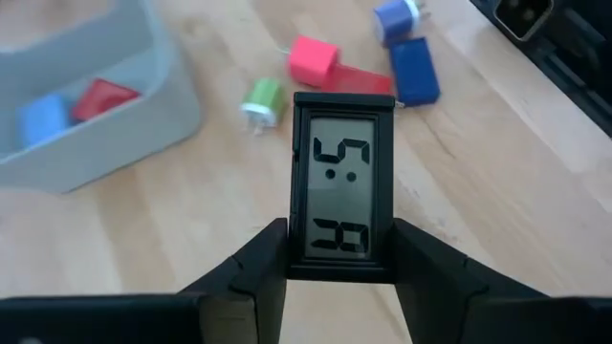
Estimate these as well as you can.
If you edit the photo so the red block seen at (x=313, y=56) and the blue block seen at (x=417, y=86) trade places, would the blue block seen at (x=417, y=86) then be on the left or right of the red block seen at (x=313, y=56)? left
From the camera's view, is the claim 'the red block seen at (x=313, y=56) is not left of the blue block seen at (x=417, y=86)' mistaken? yes
